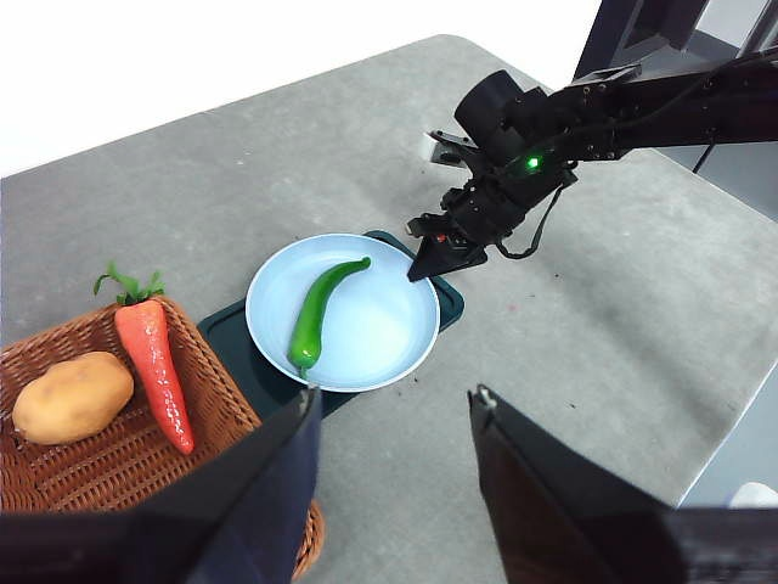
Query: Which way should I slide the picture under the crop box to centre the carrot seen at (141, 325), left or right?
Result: right
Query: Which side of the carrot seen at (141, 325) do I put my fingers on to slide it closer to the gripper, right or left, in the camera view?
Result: left
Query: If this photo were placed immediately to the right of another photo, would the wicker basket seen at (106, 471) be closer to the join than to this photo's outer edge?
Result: yes
